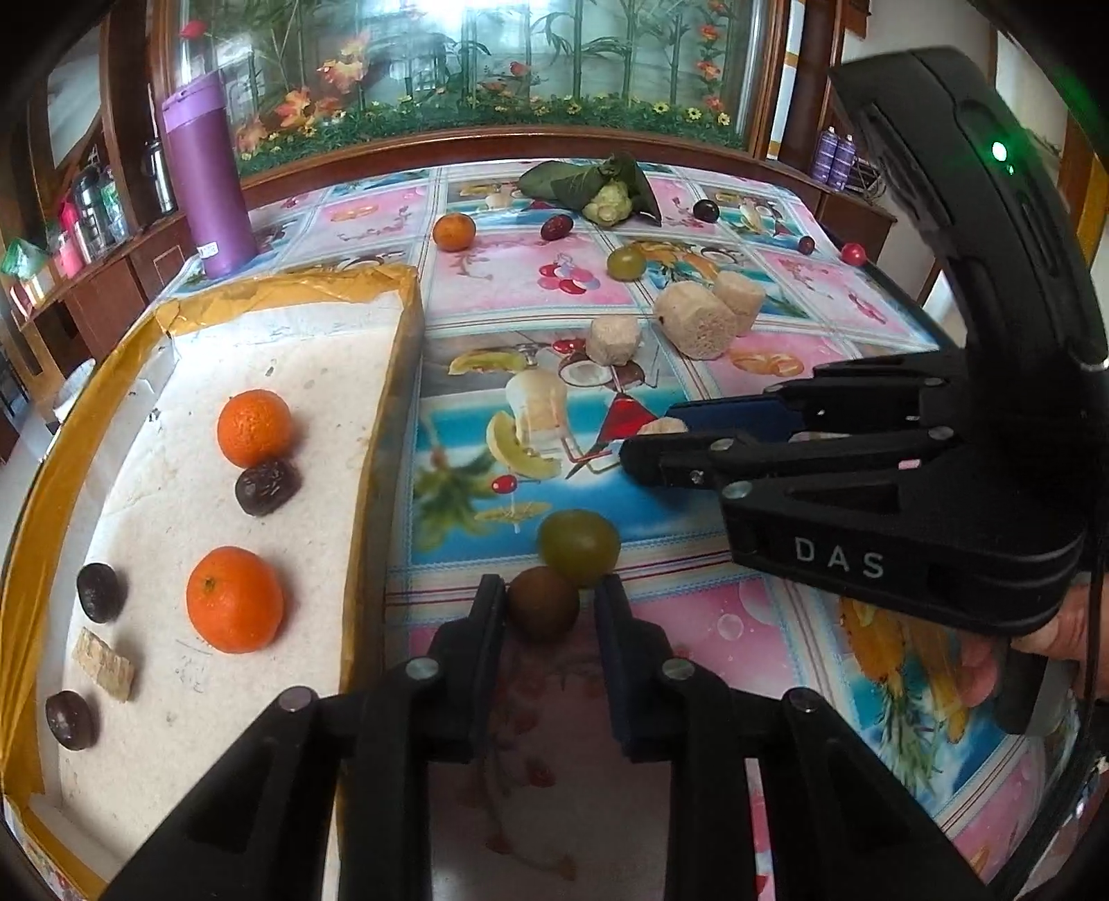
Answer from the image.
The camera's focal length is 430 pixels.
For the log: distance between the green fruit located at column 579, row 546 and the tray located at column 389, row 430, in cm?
Around 7.3 cm, point to point.

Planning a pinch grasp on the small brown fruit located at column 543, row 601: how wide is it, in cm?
Looks like 2.2 cm.

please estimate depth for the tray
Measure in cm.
The depth is 13.5 cm.

